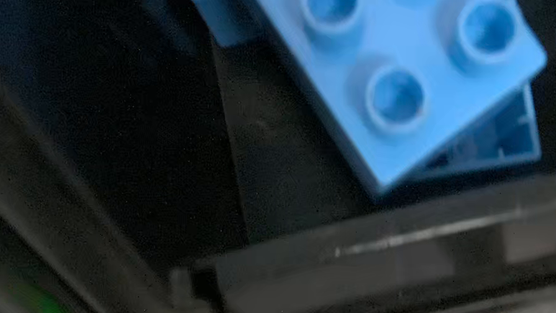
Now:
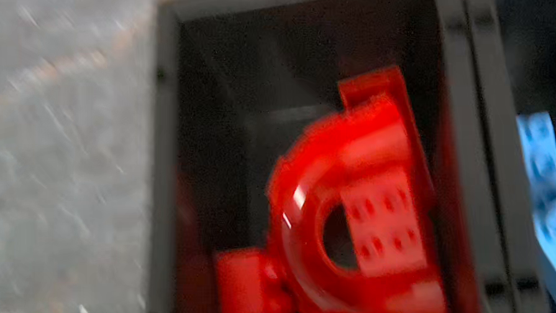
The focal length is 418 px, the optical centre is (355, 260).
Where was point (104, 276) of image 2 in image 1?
out of view
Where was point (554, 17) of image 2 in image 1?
out of view
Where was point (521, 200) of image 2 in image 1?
out of view
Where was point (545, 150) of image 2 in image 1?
out of view
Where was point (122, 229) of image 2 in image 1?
out of view
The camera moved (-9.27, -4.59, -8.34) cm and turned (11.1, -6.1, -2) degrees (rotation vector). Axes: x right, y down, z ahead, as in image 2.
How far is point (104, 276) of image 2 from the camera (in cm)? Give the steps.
Match in image 1: out of view, so can't triangulate
Estimated depth ≈ 23.4 cm
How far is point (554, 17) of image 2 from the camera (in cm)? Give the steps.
Match in image 1: out of view, so can't triangulate
Estimated depth ≈ 17.1 cm
